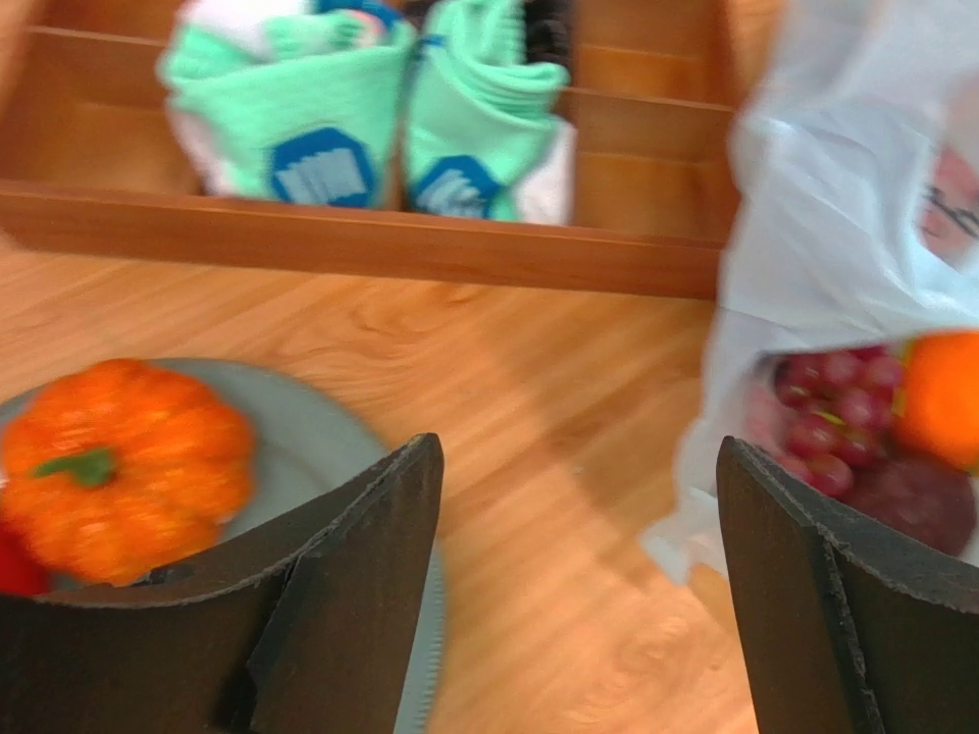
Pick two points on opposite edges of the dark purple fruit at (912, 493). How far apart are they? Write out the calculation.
Real size ≈ 5.0 cm
Edge pixels: (867, 471), (977, 525)
Size in the image = √((977 − 867)² + (525 − 471)²) = 123 px
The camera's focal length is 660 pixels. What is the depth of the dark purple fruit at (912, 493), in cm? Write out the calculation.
Distance from the camera = focal length × real size ÷ size in the image = 660 × 5.0 ÷ 123 = 26.8 cm
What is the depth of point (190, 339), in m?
0.305
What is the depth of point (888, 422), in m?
0.301
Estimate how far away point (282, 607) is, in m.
0.071
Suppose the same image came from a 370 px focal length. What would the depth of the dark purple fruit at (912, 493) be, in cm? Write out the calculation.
Distance from the camera = focal length × real size ÷ size in the image = 370 × 5.0 ÷ 123 = 15.0 cm
